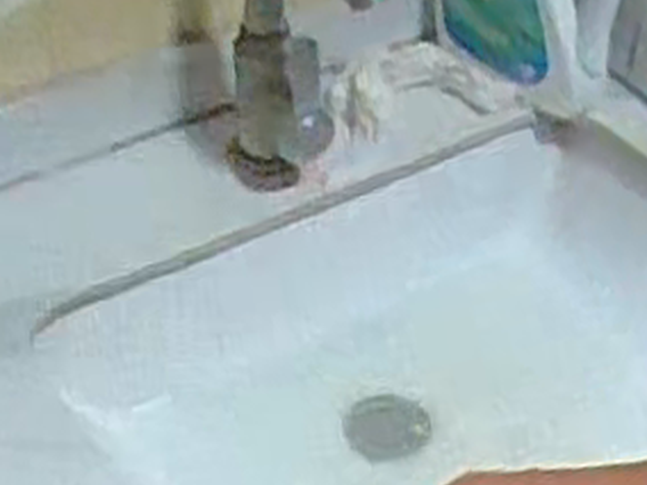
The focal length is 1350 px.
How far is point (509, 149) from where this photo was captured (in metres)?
0.986

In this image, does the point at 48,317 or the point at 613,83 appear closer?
the point at 48,317

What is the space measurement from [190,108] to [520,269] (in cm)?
29.3

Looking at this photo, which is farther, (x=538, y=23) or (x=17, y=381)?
(x=538, y=23)

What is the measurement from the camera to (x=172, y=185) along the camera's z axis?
945 mm

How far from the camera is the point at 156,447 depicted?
922 millimetres

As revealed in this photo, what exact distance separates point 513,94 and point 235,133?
0.203 metres

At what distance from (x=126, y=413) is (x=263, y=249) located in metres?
0.142

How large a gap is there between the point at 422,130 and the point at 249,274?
0.167m

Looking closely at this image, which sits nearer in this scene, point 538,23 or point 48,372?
point 48,372

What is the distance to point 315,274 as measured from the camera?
95.4 centimetres

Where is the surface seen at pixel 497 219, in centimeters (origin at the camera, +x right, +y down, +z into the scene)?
(13.1, -1.7, 101.8)

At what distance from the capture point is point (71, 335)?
0.847m

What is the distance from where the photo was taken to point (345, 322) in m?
0.975

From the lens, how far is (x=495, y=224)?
1020 mm

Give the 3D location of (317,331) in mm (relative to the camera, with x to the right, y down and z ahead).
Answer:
(-4, 63, 968)

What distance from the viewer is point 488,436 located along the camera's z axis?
1074 millimetres

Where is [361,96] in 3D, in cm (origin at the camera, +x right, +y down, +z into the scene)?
(2.6, -10.1, 94.1)

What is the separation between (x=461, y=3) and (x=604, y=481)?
1.823 feet

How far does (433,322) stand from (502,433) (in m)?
0.123

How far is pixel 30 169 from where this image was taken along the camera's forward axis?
89.3cm
